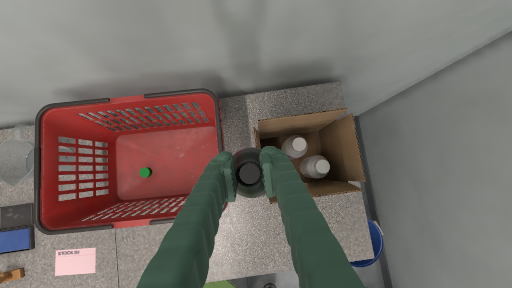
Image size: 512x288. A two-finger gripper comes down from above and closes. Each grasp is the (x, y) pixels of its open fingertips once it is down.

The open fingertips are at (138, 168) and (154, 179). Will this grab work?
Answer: Yes

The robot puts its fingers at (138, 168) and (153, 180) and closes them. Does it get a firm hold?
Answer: Yes

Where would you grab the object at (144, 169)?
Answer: [[147, 163], [147, 180]]

